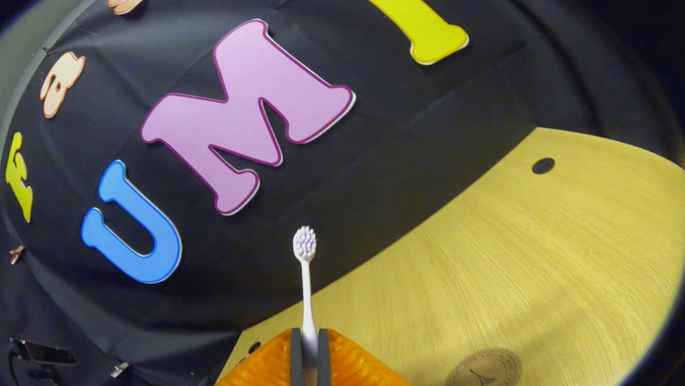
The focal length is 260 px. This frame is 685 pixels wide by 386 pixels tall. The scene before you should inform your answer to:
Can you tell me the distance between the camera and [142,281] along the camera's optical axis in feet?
1.684

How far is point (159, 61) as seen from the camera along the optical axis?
0.372 meters

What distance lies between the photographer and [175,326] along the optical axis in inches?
22.86

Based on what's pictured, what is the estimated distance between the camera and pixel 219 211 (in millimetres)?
486

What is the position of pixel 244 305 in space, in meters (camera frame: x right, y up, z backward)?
(-0.255, -0.340, -0.590)

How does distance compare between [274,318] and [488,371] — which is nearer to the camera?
[488,371]

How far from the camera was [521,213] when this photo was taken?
35.0 centimetres

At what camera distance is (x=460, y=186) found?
0.539 meters

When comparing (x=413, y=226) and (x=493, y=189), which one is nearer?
(x=493, y=189)

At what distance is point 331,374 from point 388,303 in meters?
0.366

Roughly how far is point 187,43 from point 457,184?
662mm

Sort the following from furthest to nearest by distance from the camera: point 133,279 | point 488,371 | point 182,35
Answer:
point 133,279 > point 182,35 > point 488,371

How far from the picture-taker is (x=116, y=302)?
1.709ft

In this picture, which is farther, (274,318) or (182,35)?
(274,318)

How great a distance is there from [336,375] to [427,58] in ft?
1.806

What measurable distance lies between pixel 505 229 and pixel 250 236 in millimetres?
492

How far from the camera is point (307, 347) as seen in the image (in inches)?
4.40

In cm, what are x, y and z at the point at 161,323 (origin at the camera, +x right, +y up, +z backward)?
(-56.3, -46.5, -56.9)

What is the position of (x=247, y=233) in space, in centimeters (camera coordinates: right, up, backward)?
(-20.0, -9.5, -51.3)

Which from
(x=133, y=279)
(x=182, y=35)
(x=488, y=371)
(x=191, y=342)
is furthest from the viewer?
(x=191, y=342)

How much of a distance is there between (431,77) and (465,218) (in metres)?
0.316

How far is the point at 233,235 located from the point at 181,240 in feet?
0.437

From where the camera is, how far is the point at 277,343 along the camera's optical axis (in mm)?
107
